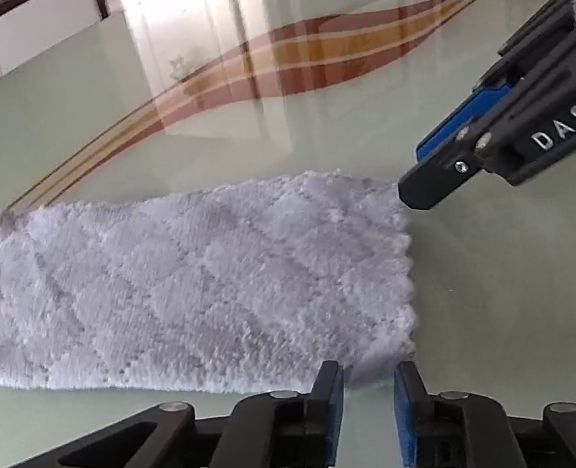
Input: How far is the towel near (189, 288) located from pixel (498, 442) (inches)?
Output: 5.7
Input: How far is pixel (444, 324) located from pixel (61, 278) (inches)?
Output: 6.8
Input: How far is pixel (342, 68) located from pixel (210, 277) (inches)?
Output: 8.1
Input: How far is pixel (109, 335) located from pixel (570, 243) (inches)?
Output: 7.8
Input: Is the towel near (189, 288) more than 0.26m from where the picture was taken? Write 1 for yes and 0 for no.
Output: 0
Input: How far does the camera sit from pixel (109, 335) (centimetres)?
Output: 19.4
